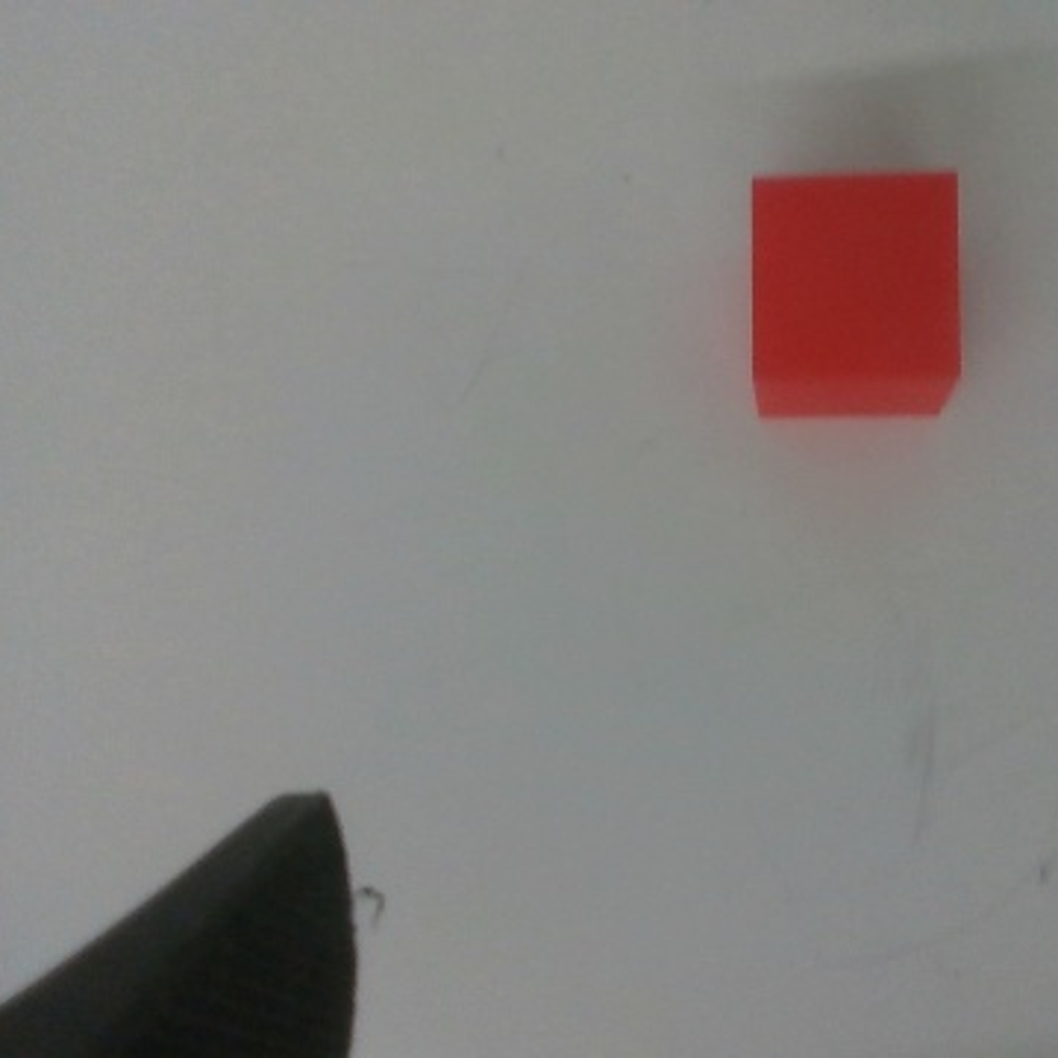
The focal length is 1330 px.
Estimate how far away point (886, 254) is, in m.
0.303
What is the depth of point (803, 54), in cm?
36.2
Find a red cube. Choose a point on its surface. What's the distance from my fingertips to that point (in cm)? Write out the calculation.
Where the fingertips would meet: at (766, 876), depth ≈ 11.9 cm
Red cube: at (853, 292), depth ≈ 30.3 cm
Ahead = object depth - fingertip depth = 30.3 - 11.9 = 18.4 cm
Right of the fingertips ≈ 2.6 cm
Down from the fingertips ≈ -8.5 cm
Total distance = √(ahead² + right² + down²) = √(18.4² + 2.6² + (-8.5)²) = 20.4 cm
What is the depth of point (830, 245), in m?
0.304
